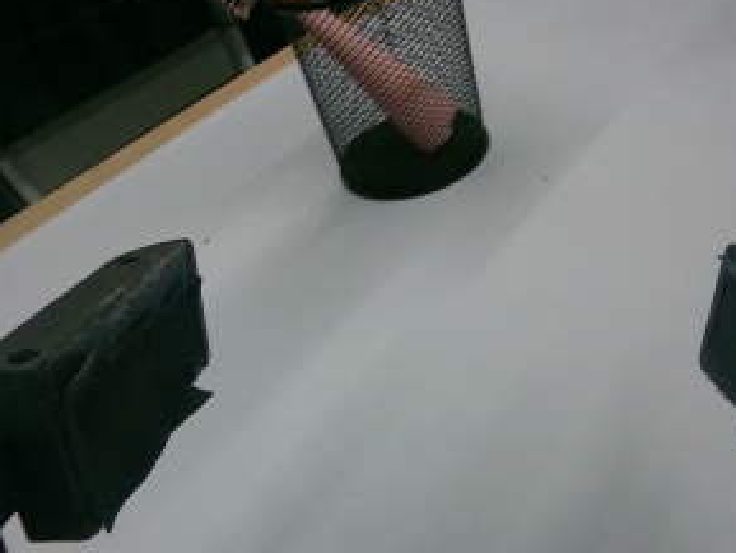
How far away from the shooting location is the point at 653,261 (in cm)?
20.1

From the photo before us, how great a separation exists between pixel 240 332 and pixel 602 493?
0.515ft

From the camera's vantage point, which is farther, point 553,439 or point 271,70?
point 271,70

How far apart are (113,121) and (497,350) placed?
1.756 m

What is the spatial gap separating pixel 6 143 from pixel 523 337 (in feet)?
5.483

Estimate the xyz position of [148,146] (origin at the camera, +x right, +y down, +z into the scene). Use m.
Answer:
(-0.180, -0.107, 0.476)

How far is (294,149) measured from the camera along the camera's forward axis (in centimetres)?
35.9

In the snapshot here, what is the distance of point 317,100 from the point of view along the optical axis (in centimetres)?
27.0

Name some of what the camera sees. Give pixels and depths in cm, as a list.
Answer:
- pink handle (378, 80): 24.4 cm

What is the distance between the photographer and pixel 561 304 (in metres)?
0.199

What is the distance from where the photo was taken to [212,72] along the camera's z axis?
1.848 metres

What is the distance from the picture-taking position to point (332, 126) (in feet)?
0.902

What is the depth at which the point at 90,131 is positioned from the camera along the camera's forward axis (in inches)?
64.94

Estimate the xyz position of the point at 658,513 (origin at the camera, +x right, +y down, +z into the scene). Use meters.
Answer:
(0.076, 0.062, 0.137)

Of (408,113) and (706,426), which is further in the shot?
(408,113)

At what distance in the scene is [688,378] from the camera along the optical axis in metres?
0.162

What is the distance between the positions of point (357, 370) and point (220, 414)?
5.4cm

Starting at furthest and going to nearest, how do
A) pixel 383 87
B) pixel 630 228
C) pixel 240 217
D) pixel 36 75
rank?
pixel 36 75
pixel 240 217
pixel 383 87
pixel 630 228
